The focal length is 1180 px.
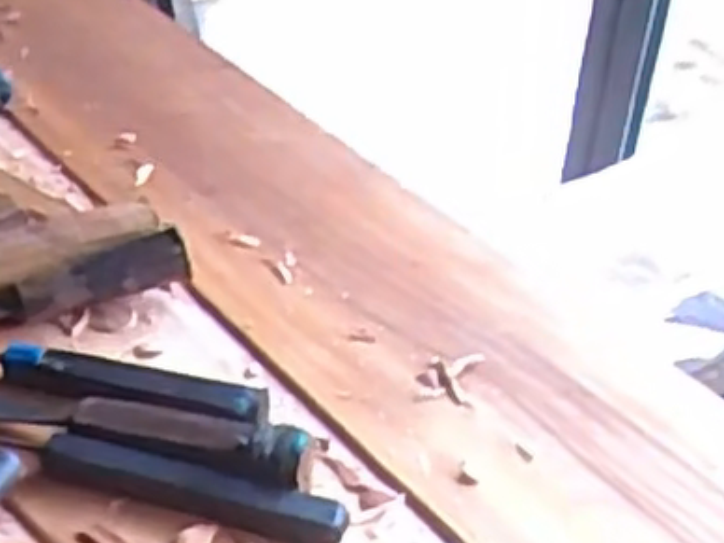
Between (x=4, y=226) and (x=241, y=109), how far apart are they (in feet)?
0.795

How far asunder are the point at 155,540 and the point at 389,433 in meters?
0.137

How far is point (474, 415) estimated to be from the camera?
631 mm

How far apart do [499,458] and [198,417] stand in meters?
0.154

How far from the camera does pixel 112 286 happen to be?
67.7cm

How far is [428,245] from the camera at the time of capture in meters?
0.750

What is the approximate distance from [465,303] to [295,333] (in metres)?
0.105

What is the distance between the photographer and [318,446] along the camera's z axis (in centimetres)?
59.4

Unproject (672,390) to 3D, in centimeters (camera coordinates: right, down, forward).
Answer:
(17.2, 6.7, 67.4)

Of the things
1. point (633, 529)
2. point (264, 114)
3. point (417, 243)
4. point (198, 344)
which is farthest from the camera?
point (264, 114)

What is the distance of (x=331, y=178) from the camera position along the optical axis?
82.3 centimetres

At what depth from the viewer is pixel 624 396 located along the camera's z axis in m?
0.660

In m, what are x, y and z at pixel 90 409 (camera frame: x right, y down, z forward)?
(-0.138, 0.070, 0.588)

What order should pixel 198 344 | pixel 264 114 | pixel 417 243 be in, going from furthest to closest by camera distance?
pixel 264 114 → pixel 417 243 → pixel 198 344

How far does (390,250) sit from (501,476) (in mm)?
195

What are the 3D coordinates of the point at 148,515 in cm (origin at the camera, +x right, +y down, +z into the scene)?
(-10.2, 11.7, 55.5)

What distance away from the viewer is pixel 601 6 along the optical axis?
1625 mm

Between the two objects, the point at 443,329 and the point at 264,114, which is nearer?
the point at 443,329

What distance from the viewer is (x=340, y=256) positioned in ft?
2.421

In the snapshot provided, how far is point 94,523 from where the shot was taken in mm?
552

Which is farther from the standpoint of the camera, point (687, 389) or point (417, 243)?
point (417, 243)

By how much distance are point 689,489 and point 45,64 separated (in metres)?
0.598

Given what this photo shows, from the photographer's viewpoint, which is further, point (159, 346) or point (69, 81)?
point (69, 81)
